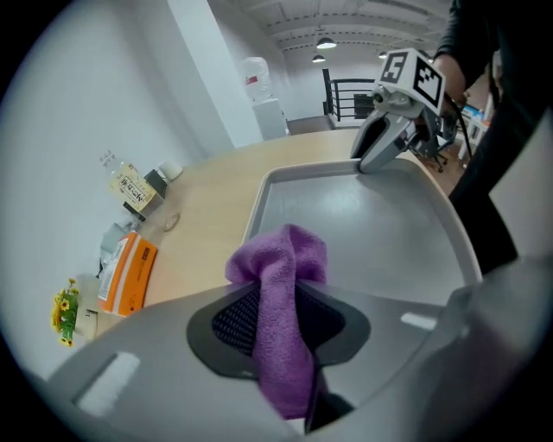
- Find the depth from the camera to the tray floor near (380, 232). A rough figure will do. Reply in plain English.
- The tray floor near (380, 232) sits 5 inches from the camera.
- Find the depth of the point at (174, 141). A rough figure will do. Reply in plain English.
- The point at (174, 141) sits 23 inches from the camera.
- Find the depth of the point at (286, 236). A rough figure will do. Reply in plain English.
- The point at (286, 236) sits 4 inches from the camera.
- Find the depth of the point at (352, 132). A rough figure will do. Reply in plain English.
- The point at (352, 132) sits 12 inches from the camera.
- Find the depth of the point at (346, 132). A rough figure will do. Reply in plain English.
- The point at (346, 132) sits 13 inches from the camera.
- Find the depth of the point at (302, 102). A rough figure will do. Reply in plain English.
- The point at (302, 102) sits 116 inches from the camera.
